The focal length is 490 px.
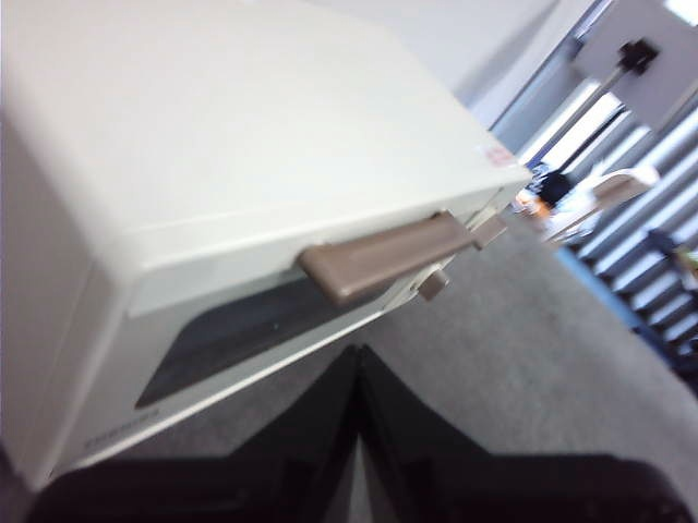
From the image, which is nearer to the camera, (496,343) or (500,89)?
(496,343)

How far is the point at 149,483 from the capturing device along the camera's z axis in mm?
54

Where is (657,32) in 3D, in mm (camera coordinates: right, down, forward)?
(649, -499, 1073)

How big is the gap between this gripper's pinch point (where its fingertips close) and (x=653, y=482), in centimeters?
7.7

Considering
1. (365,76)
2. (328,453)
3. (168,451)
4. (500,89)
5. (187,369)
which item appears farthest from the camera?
(500,89)

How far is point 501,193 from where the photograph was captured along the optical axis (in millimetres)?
380

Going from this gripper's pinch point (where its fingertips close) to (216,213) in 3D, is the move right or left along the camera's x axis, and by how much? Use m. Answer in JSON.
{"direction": "left", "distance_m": 0.050}

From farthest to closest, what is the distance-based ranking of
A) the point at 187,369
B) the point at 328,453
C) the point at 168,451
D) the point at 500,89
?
the point at 500,89
the point at 168,451
the point at 187,369
the point at 328,453

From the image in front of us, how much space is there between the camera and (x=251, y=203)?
18.5 cm

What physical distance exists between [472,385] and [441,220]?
0.940ft

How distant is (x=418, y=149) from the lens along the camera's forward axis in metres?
0.31

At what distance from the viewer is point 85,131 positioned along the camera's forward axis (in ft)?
0.53

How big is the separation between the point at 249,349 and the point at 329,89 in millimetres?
160

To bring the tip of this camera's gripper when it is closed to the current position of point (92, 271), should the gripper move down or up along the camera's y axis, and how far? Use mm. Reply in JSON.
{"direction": "up", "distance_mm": 27}

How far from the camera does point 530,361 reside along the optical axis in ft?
2.03

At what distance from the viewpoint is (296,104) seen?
25.9 cm

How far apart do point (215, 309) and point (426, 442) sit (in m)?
0.14

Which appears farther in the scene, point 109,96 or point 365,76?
point 365,76

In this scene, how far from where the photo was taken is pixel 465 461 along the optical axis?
0.06 meters

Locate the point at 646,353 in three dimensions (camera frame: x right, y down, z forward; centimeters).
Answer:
(48.1, 15.3, 83.0)

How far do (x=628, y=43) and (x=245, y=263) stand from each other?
1235mm

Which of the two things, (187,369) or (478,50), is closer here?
(187,369)

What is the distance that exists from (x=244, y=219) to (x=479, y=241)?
27.5 cm

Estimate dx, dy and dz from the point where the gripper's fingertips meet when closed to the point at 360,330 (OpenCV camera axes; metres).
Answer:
(0.002, 0.038, 0.365)

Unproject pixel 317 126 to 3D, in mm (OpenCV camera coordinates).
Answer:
(-20, -70, 256)

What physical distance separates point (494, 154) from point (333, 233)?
0.23 metres

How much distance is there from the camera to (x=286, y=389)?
0.40 metres
